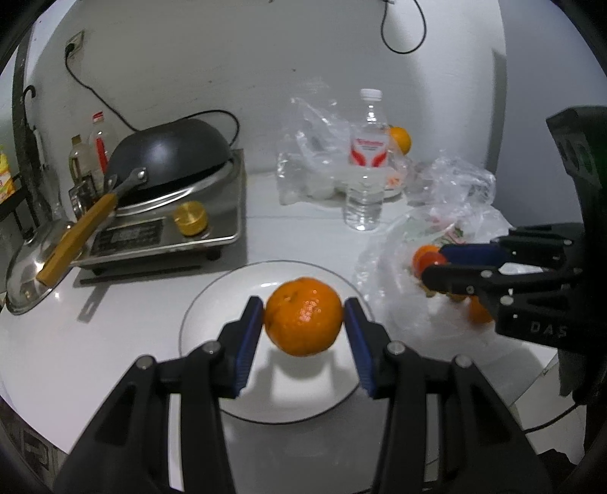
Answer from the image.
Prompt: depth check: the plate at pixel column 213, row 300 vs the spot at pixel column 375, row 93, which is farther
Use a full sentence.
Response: Checking the plate at pixel column 213, row 300 against the spot at pixel column 375, row 93, the farther from the camera turns out to be the spot at pixel column 375, row 93.

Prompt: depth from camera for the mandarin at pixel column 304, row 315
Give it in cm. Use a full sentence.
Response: The depth of the mandarin at pixel column 304, row 315 is 10.8 cm.

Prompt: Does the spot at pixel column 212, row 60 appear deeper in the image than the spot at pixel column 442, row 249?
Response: Yes

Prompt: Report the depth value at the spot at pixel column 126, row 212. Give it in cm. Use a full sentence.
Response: The spot at pixel column 126, row 212 has a depth from the camera of 27.4 cm.

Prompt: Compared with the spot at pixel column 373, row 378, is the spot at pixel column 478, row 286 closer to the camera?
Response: No

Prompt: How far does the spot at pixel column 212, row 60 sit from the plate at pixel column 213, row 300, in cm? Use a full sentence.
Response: A straight line from the plate at pixel column 213, row 300 to the spot at pixel column 212, row 60 would be 60.7 cm long.

